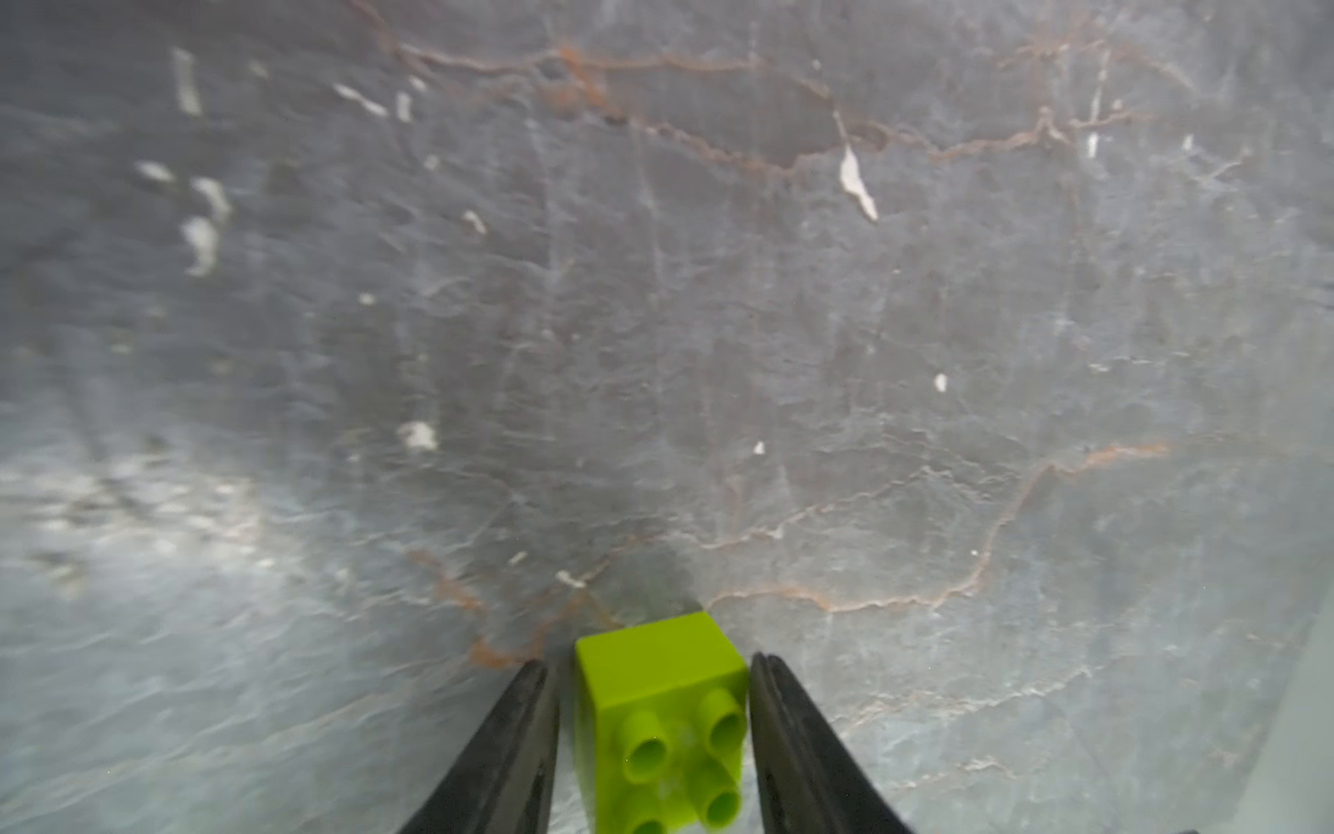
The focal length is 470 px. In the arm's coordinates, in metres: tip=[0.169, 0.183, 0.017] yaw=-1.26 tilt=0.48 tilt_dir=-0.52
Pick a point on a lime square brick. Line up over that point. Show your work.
Lime square brick: at (660, 675)
Going straight down, the gripper lands at: (656, 681)
Error right in the image ~ -0.001 m
Error up in the image ~ 0.006 m
Image right, in the arm's axes = (cos(yaw), sin(yaw)) = (cos(-1.26), sin(-1.26)) = (0.306, -0.952)
Image up, in the arm's axes = (-sin(yaw), cos(yaw)) = (0.952, 0.306)
Move = error right * image right + error up * image up = -0.001 * (0.306, -0.952) + 0.006 * (0.952, 0.306) = (0.005, 0.003) m
Goal = tip + move = (0.169, 0.183) + (0.005, 0.003) = (0.174, 0.186) m
Length of the move = sqrt(0.005**2 + 0.003**2) = 0.006 m
Lined up before the move (within 0.02 m)? 0.006 < 0.02, so yes
